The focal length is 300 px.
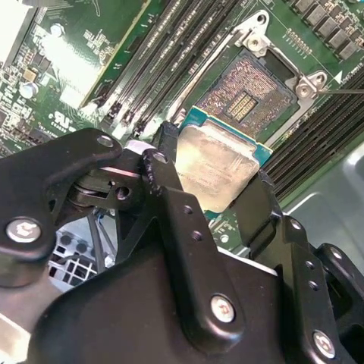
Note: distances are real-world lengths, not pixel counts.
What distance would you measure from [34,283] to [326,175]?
0.742 ft

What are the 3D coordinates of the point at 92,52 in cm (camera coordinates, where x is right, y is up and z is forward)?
(-5.7, 8.2, 19.1)

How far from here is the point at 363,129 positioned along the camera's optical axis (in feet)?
0.692

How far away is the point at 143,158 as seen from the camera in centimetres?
11.0

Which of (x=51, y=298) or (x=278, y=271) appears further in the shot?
(x=278, y=271)

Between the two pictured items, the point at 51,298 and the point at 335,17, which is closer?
the point at 51,298

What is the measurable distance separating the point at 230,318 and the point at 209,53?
168 millimetres

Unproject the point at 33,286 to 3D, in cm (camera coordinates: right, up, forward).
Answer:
(-3.0, -2.1, 6.2)

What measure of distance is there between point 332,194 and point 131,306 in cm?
20.1

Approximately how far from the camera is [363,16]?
0.175 metres

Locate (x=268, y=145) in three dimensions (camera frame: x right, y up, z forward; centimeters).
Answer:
(6.5, 2.7, 22.2)

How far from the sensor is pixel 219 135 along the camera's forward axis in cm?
13.6

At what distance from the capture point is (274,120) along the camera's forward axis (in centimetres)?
21.0

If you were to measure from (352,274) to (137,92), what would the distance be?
162mm

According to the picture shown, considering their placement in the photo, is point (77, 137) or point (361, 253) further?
point (361, 253)

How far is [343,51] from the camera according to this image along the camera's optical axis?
18.0 centimetres

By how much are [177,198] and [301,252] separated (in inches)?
1.78

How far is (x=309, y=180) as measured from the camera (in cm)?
23.7

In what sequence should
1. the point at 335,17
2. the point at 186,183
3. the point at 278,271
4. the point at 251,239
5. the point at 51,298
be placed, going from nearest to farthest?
the point at 51,298 → the point at 278,271 → the point at 251,239 → the point at 186,183 → the point at 335,17

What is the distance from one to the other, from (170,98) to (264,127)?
70 mm

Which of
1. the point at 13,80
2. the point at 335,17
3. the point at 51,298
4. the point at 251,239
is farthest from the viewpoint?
the point at 13,80

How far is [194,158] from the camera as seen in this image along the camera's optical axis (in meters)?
0.140

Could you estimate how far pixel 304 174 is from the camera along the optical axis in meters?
0.233
